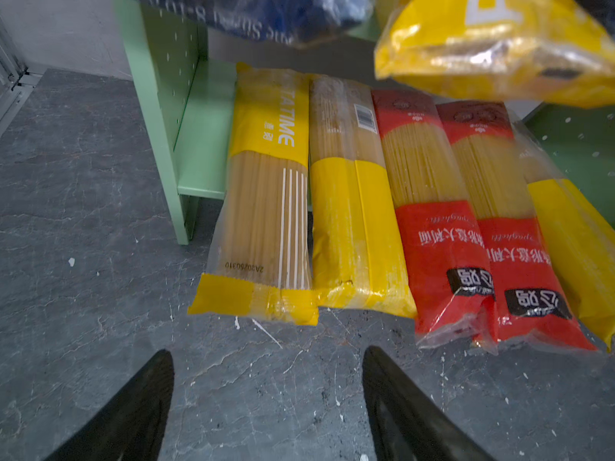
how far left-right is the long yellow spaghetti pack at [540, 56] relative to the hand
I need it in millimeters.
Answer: About 80 millimeters to the right.
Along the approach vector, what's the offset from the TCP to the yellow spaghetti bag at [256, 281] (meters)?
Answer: Roughly 0.076 meters ahead of the tips.
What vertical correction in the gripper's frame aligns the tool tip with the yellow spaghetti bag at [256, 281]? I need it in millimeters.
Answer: Shift 24 millimeters down.
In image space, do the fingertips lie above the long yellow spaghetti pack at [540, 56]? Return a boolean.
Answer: False.
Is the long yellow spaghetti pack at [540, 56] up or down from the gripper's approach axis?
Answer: It's up in the gripper's frame.
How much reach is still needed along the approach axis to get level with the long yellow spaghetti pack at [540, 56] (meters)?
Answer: Estimated 0.026 meters.
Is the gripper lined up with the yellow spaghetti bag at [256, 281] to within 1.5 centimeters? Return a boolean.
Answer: false
